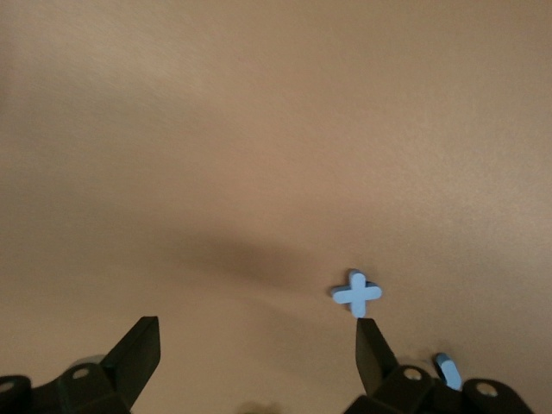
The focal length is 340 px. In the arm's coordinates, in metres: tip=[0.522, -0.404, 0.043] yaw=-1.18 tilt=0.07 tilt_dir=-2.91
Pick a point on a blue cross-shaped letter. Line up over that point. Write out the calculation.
Blue cross-shaped letter: at (360, 291)
Where the gripper would land: (263, 294)
Gap right in the picture ≈ 0.060 m
Gap up in the picture ≈ 0.004 m
Picture right, in the arm's axes = (cos(yaw), sin(yaw)) = (cos(-1.18), sin(-1.18)) = (0.381, -0.925)
Picture up, in the arm's axes = (-sin(yaw), cos(yaw)) = (0.925, 0.381)
Move = gap right * picture right + gap up * picture up = 0.060 * (0.381, -0.925) + 0.004 * (0.925, 0.381) = (0.027, -0.054) m
Target = tip + move = (0.522, -0.404) + (0.027, -0.054) = (0.549, -0.458) m
Distance to move = sqrt(0.027^2 + (-0.054)^2) = 0.060 m
Lined up before moving (within 0.02 m)? 0.060 >= 0.02, so no
